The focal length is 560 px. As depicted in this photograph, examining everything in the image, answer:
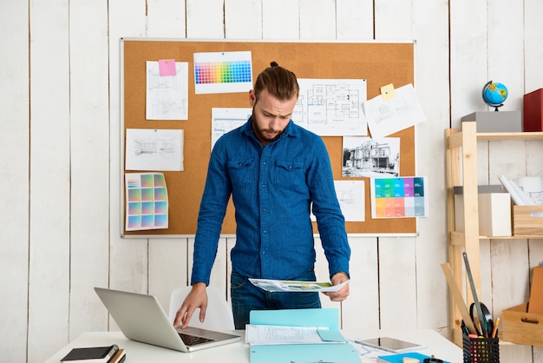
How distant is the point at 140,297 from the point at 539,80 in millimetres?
2416

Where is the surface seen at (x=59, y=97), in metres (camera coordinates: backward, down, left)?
(-2.79, -0.42, 1.07)

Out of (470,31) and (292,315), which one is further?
(470,31)

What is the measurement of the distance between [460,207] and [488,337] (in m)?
1.53

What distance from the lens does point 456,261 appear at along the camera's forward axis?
109 inches

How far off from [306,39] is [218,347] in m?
1.79

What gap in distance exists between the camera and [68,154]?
110 inches

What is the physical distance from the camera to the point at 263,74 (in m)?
1.89

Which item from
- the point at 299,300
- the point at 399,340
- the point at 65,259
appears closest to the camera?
the point at 399,340

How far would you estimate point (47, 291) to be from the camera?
2756mm

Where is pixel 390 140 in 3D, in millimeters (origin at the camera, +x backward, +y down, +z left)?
(-2838, -210, -609)

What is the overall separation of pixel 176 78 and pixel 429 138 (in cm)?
133

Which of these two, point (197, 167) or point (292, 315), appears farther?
point (197, 167)

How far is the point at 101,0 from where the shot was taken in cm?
281

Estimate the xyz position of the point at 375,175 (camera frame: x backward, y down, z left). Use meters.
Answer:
(-2.83, -0.03, -0.53)

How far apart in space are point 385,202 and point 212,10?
51.7 inches

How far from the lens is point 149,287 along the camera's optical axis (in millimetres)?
2775

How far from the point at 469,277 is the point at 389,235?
59.3 inches

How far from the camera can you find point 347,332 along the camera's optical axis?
1.71 metres

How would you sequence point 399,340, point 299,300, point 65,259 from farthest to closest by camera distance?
point 65,259 > point 299,300 > point 399,340

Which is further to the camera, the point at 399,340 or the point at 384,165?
the point at 384,165

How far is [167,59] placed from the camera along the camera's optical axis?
280 centimetres

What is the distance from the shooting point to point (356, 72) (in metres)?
2.84
